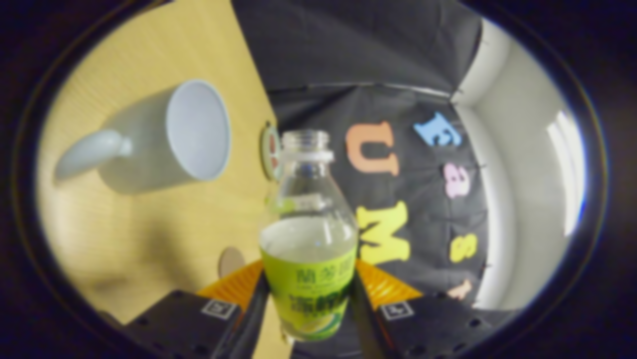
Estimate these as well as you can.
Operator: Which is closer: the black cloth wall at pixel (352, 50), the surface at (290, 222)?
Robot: The surface at (290, 222).
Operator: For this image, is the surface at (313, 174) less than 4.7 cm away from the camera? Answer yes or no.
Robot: No.
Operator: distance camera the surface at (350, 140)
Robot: Approximately 89.8 cm.
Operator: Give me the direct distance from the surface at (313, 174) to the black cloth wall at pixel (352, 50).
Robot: Approximately 100.0 cm.
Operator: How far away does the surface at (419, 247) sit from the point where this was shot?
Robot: Approximately 78.9 cm.
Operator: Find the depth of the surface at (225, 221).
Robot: Approximately 32.1 cm.
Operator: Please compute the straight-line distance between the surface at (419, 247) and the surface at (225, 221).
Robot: Approximately 90.9 cm.
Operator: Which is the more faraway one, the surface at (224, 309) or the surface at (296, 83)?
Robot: The surface at (296, 83).
